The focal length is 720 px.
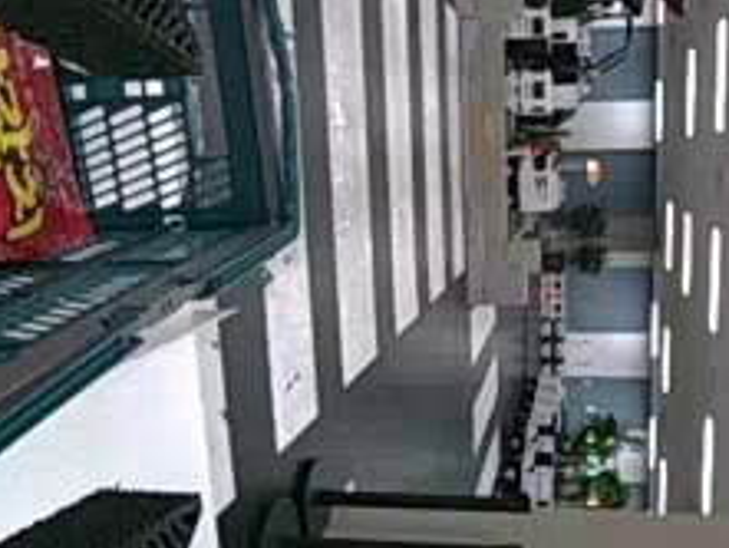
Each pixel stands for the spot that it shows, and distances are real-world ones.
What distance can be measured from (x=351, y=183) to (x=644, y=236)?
9.228 m

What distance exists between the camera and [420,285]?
477.2 centimetres

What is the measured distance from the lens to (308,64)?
2935mm

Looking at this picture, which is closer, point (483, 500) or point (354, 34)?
point (483, 500)

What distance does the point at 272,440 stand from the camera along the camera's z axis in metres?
2.605

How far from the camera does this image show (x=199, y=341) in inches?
83.57

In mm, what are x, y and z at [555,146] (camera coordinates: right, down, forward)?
(2556, -1696, 9308)

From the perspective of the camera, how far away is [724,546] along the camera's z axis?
8.466 ft

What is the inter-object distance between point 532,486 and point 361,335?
6610 millimetres

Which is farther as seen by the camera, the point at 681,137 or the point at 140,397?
the point at 681,137

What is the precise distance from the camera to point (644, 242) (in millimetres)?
11372

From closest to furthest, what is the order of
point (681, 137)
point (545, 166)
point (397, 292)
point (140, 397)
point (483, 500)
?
point (140, 397) → point (483, 500) → point (397, 292) → point (545, 166) → point (681, 137)

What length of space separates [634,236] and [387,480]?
28.761 feet

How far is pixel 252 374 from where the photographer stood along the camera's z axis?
8.060 ft

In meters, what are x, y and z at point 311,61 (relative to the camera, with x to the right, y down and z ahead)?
(-0.202, -0.860, 2.960)

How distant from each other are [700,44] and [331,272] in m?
8.073

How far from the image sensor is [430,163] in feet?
16.593

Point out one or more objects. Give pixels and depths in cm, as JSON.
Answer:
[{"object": "red bag", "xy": [1, 140], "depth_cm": 37.7}]
